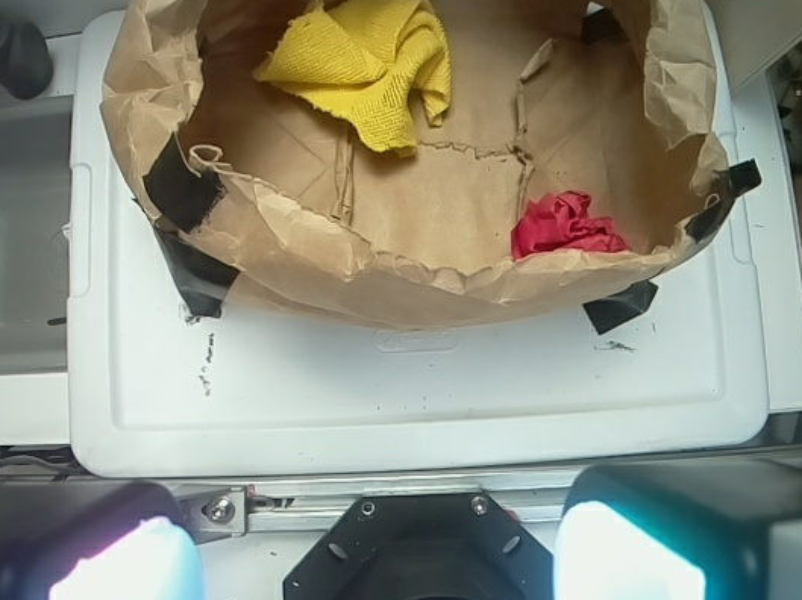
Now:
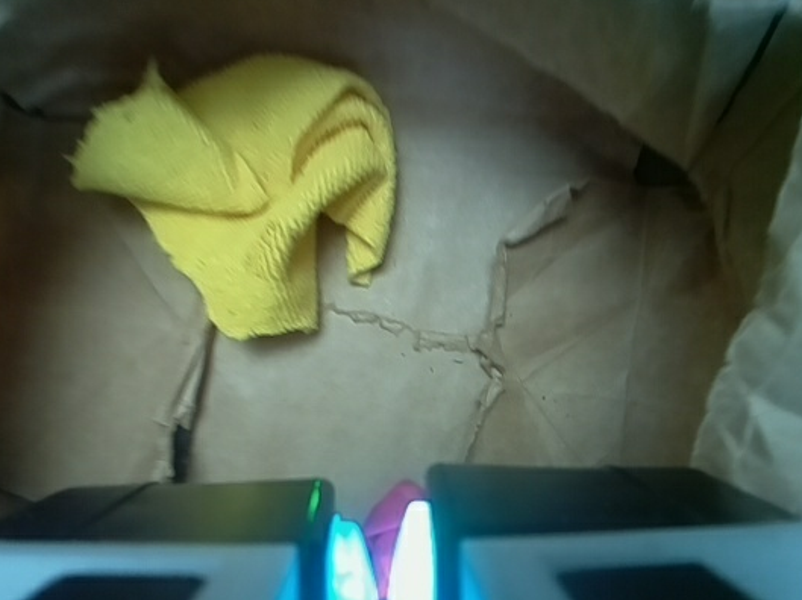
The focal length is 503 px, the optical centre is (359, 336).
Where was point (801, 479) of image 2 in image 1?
[686, 84]
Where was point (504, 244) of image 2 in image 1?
[520, 80]
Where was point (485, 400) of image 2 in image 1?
[525, 177]
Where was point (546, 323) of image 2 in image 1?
[551, 128]
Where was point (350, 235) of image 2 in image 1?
[427, 94]
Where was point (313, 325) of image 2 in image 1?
[416, 146]
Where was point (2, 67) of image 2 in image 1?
[213, 7]
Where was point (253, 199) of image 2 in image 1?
[377, 69]
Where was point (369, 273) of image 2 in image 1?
[441, 117]
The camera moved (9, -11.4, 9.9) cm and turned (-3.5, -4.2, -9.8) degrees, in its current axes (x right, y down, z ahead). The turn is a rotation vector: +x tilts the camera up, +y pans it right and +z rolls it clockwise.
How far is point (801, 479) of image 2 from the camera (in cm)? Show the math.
Same point in image 1: (686, 84)
Lens distortion: too large to triangulate
Depth by eye: about 7.8 cm
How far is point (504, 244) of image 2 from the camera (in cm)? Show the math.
Same point in image 1: (520, 80)
Lens distortion: small
Without the rotation = (520, 80) rotated by (3.5, 4.2, 9.8) degrees = (615, 68)
Parallax in y = 68 - 244 = -176 px
Pixels from centre = 68 - 336 = -268 px
Depth = (focal length * move down - pixels from centre * move ahead) / parallax = (503 * (-11.4) - (-268) * 9.9) / (-176) = (-5734.2 - (-2653.2)) / (-176) = -3081 / (-176) = 17.5 cm
